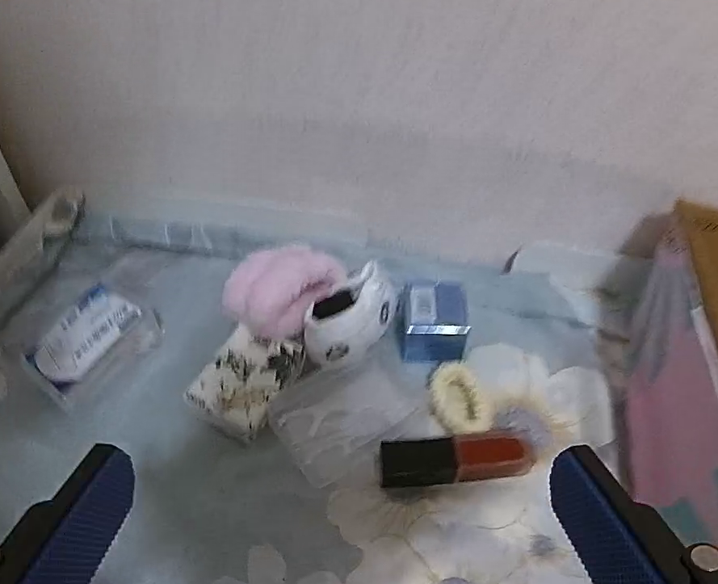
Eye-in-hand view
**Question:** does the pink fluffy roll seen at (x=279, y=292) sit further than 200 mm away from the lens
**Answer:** yes

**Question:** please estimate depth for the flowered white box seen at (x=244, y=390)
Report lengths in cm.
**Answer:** ~26.4 cm

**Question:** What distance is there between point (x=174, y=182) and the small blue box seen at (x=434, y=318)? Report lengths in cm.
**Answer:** ~20.4 cm

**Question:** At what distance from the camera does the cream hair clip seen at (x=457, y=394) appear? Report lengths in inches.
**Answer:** ~10.9 in

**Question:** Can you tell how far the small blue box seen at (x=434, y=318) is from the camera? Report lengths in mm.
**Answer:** ~273 mm

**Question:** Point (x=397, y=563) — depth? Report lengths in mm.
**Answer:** ~217 mm

